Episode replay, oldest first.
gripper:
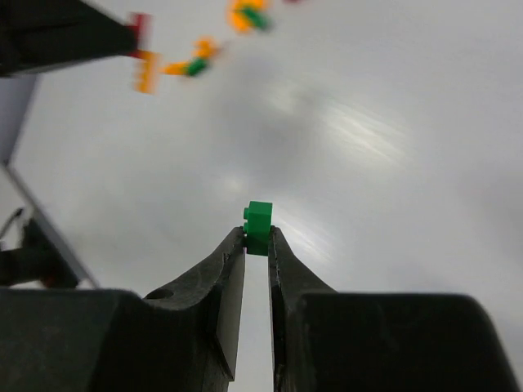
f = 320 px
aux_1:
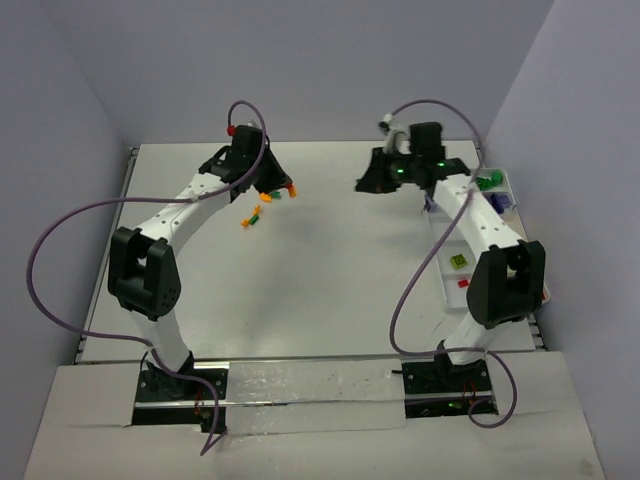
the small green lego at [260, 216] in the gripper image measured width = 1.1 cm
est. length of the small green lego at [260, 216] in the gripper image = 2.4 cm
